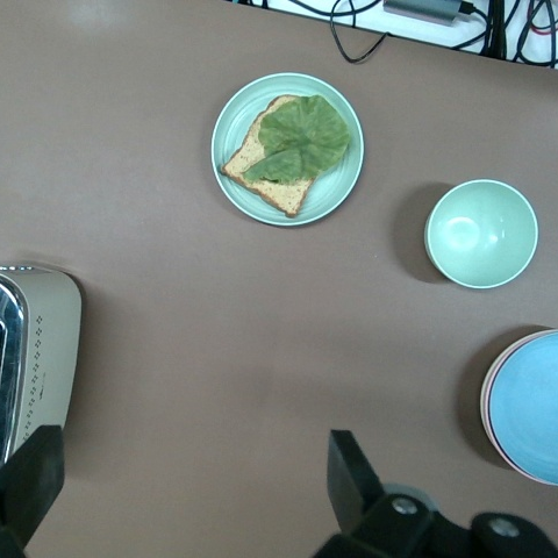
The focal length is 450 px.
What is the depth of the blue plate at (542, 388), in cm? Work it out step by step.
Physical size ≈ 18.6 cm
Opposite edges: (541, 337), (541, 480)
Size in pixels = 480 − 337 = 143 px
Distance from the camera = focal length × physical size ÷ size in pixels = 450 × 18.6 ÷ 143 = 58.5 cm
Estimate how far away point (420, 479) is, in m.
0.622
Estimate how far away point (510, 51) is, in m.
0.597
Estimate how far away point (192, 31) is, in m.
0.614
